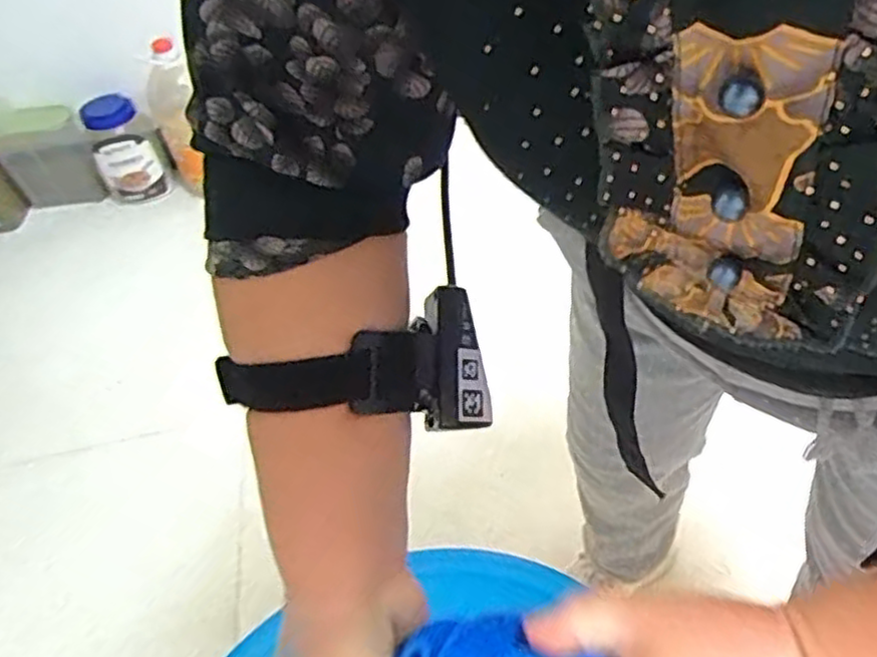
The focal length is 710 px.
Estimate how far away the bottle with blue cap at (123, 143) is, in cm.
163.3
